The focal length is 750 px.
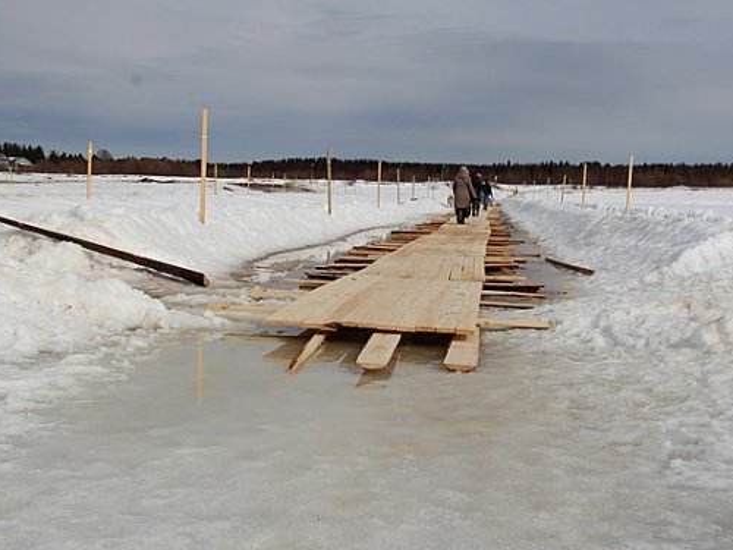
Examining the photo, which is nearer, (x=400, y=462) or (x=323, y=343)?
(x=400, y=462)

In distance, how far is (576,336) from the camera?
7.37 metres

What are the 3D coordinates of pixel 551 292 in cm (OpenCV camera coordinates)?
(268, 25, 1098)

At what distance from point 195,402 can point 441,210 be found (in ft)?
171

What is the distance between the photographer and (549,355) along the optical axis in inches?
263

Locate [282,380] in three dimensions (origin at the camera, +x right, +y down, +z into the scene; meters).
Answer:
(-0.65, 0.81, 5.73)

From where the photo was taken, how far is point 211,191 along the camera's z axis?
55369 millimetres

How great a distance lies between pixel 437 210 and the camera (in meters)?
56.6

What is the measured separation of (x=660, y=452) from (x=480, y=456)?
1027 mm

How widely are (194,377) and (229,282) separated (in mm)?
6156

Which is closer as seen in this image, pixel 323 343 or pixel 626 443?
pixel 626 443

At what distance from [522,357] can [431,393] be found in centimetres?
152

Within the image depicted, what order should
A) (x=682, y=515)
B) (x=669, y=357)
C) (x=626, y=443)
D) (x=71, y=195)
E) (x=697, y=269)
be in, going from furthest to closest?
(x=71, y=195) → (x=697, y=269) → (x=669, y=357) → (x=626, y=443) → (x=682, y=515)

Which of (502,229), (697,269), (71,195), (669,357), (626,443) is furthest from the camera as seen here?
(71,195)

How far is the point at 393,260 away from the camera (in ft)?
43.5

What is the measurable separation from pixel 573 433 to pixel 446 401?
0.96 m

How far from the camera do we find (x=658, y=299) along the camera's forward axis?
7990 mm

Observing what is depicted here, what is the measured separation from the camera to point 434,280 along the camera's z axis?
34.3ft

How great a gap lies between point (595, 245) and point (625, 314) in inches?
392

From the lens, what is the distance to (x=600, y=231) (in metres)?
19.5

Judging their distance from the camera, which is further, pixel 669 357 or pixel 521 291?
pixel 521 291

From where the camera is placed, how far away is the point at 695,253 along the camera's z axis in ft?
35.0

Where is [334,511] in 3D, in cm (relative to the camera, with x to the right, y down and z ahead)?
(-14, 107, 341)
